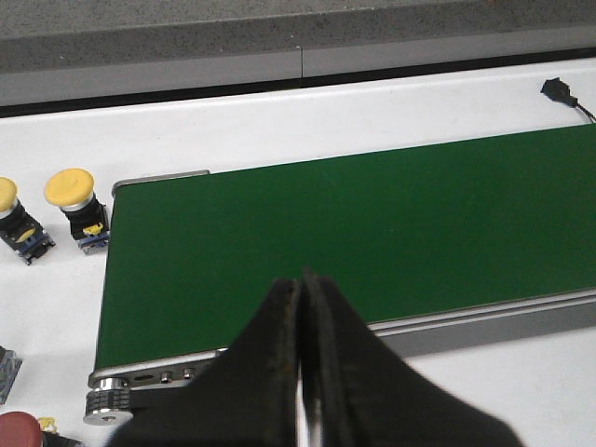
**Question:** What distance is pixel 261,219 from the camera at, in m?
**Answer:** approximately 0.350 meters

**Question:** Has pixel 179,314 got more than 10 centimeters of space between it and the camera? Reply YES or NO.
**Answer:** YES

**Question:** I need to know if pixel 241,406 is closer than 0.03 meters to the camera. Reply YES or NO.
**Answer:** NO

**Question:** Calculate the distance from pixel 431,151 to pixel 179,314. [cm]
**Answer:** approximately 24.2 centimeters

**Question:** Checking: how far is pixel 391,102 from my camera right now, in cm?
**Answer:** approximately 53.8 centimeters

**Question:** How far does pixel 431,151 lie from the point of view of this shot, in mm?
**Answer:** approximately 391 millimeters

